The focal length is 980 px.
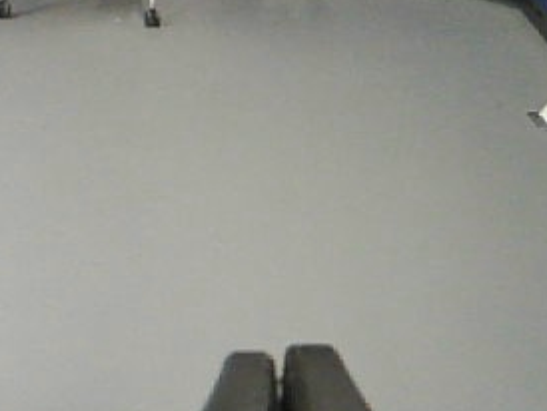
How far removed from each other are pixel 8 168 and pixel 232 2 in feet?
4.42

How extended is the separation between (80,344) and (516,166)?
44.99 inches

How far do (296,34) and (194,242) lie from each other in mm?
1271

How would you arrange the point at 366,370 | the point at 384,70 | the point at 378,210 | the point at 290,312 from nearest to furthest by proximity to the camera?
the point at 366,370 < the point at 290,312 < the point at 378,210 < the point at 384,70

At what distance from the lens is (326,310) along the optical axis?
1.79 meters

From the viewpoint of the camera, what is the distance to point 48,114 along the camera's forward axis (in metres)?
2.48

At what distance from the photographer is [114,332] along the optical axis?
5.609ft

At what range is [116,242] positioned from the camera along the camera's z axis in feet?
6.46

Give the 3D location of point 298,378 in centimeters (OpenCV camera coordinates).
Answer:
(0.3, 1.9, 10.9)

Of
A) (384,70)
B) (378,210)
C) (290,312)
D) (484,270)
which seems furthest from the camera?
(384,70)

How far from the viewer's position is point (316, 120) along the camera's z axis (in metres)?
2.51

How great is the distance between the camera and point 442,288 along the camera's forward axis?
1.86 meters

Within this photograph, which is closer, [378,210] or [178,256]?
[178,256]

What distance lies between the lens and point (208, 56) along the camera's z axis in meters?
2.88

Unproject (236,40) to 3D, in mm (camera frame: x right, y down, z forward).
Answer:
(-114, -507, 3013)

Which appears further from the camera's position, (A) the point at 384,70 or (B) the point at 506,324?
(A) the point at 384,70

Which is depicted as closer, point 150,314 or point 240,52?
point 150,314

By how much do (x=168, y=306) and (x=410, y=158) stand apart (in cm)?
80.5

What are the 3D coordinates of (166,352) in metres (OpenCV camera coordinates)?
(-0.179, 0.246, 1.669)

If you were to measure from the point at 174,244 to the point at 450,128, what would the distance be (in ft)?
2.85

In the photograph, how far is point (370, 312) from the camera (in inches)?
70.45

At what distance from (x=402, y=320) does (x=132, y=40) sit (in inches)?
60.86

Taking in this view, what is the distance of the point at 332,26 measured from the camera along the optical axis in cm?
315.6
